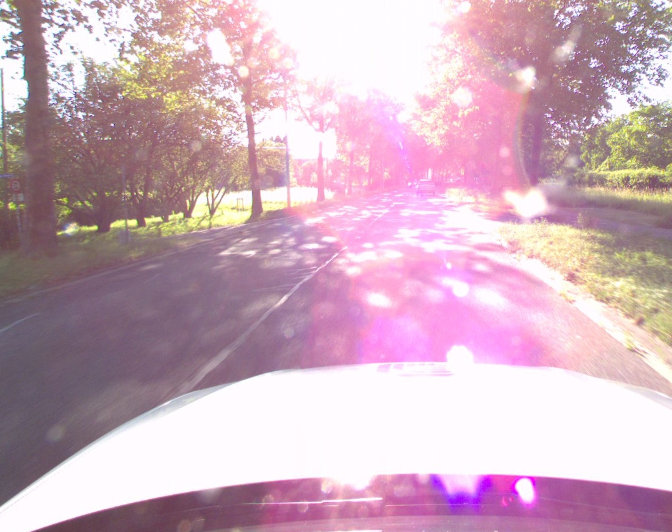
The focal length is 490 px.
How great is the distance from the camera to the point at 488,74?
69.8 feet

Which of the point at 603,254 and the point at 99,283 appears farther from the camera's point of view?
the point at 99,283

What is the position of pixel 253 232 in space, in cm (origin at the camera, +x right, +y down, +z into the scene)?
(-239, -105, 1540)

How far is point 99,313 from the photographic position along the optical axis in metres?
6.45

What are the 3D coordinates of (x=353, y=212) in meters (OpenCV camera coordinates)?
(0.93, -2.54, 23.49)

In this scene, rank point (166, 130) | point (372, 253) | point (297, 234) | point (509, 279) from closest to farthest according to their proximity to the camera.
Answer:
point (509, 279) < point (372, 253) < point (297, 234) < point (166, 130)

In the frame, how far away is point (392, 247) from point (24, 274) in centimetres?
668

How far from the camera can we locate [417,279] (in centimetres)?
752

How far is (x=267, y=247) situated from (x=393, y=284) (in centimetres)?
526

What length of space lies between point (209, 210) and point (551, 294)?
148 feet

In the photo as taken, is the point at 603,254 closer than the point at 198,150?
Yes

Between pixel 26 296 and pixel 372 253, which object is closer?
pixel 26 296

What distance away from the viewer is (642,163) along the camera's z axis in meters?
44.1

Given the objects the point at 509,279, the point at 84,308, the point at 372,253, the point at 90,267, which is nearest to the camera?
the point at 84,308

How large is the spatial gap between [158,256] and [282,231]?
517 cm

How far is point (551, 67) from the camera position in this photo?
20.1 meters

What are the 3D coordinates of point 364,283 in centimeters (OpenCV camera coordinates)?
(47, 24, 743)

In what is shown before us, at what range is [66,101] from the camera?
26.9 meters

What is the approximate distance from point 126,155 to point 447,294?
79.5ft

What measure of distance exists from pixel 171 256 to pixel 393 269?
5.13m

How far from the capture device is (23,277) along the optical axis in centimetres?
851

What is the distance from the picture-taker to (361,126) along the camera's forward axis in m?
51.1

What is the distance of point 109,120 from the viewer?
85.4 feet
